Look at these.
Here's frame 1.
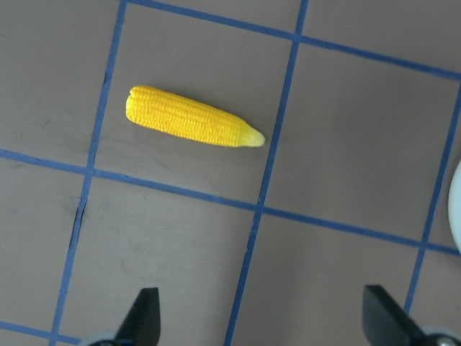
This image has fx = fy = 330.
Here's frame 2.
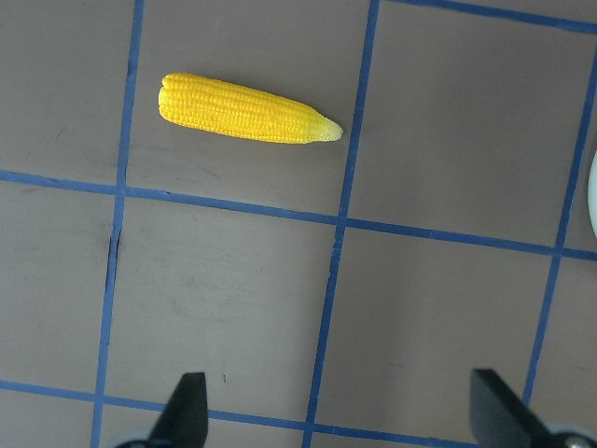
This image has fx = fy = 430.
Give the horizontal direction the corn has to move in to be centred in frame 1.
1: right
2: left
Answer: 1
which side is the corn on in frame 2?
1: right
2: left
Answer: 2
